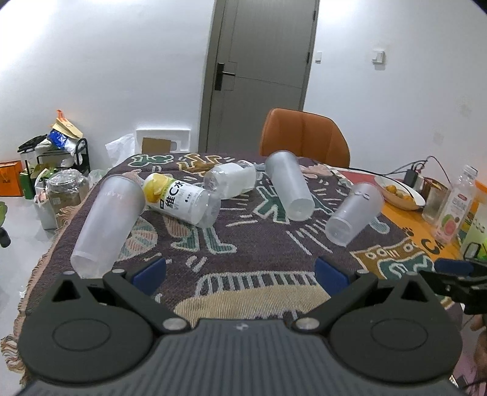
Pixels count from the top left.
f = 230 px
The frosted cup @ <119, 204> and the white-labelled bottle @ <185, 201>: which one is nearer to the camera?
frosted cup
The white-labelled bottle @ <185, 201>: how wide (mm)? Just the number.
58
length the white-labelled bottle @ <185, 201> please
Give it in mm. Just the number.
135
